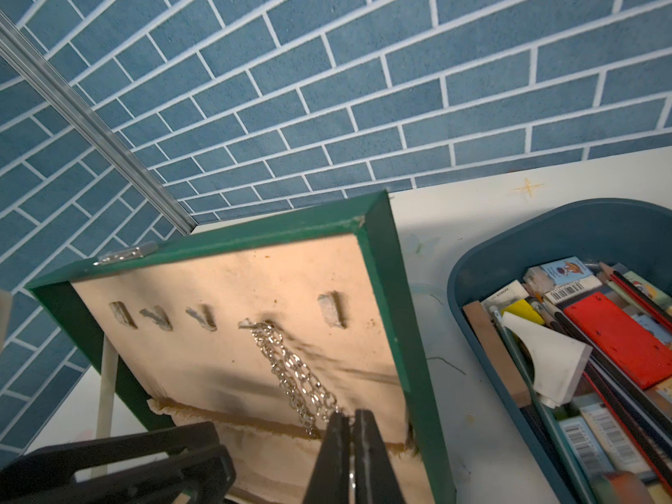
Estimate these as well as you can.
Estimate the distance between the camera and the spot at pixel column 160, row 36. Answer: Roughly 413 millimeters.
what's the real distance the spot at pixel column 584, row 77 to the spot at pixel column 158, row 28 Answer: Roughly 533 millimeters.
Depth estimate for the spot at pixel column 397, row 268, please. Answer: Roughly 94 millimeters.
